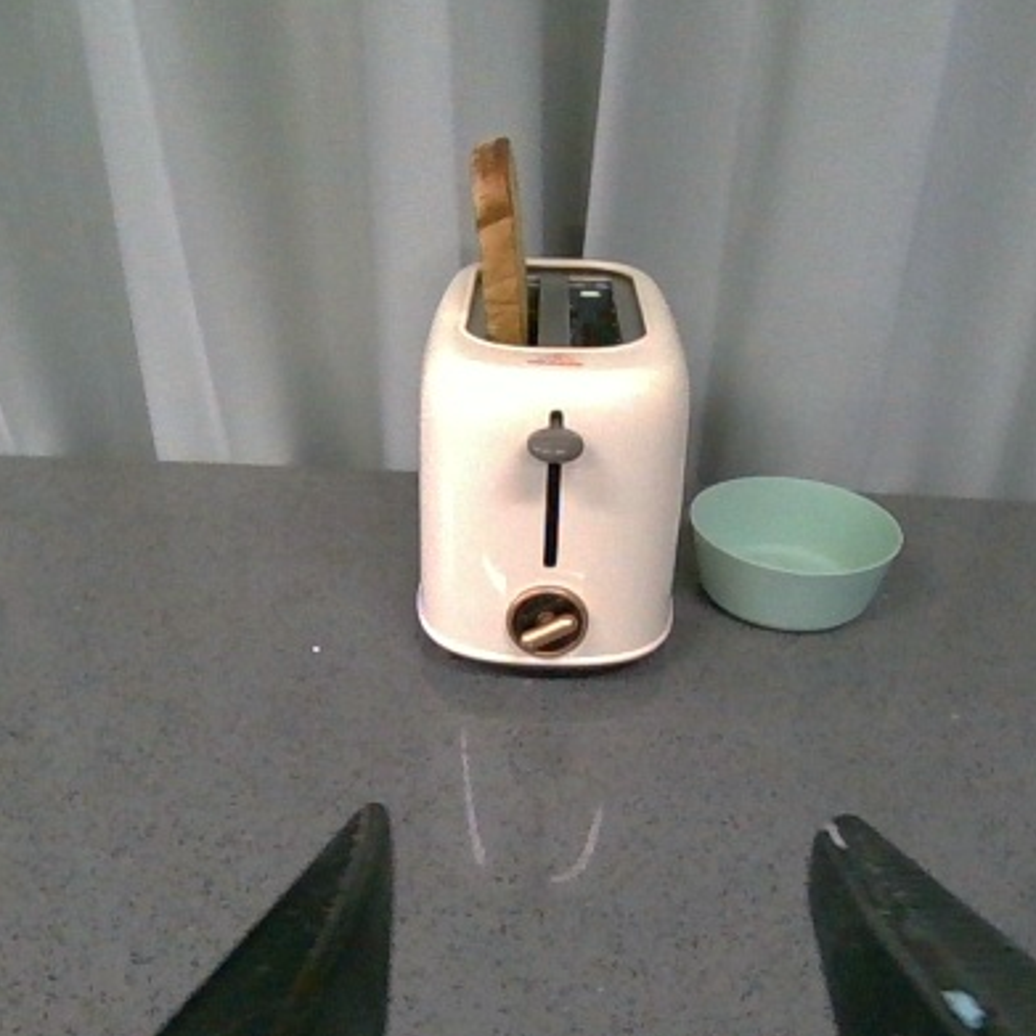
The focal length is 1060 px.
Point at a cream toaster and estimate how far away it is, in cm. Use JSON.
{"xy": [555, 435], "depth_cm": 45.4}
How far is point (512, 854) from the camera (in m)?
0.44
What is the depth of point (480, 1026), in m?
0.37
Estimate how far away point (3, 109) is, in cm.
66.4
